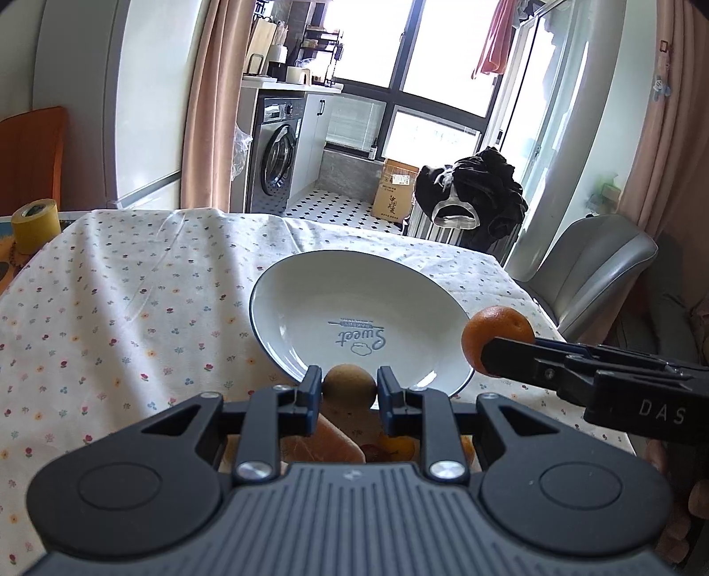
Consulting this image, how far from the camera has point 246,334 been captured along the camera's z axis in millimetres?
272

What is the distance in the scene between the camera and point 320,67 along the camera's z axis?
7.286ft

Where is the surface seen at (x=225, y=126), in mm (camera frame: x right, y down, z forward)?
(-470, -631, 1057)

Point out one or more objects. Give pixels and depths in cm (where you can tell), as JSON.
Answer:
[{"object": "flowered tablecloth", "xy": [133, 301], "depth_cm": 27.4}, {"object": "white plate", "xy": [284, 328], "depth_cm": 28.2}, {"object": "grey chair", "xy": [589, 274]}, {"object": "small brown-green kiwi", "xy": [347, 387], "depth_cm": 13.3}]

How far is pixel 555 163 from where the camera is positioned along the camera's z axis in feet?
3.366

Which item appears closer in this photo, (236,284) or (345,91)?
(236,284)

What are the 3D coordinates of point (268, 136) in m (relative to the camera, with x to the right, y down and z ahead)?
(-0.426, -0.827, 1.539)

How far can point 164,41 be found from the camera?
0.623 m

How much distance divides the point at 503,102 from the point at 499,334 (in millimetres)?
2605

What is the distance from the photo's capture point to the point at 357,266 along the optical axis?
0.361 m

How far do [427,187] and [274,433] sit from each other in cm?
122.3

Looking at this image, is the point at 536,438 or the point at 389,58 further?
the point at 389,58

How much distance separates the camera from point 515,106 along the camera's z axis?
1693 millimetres

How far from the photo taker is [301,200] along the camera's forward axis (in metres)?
2.477

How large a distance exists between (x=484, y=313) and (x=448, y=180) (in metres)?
1.118

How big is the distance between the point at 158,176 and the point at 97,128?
11.79 inches

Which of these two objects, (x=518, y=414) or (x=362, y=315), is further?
(x=362, y=315)

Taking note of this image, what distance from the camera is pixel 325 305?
0.329 meters
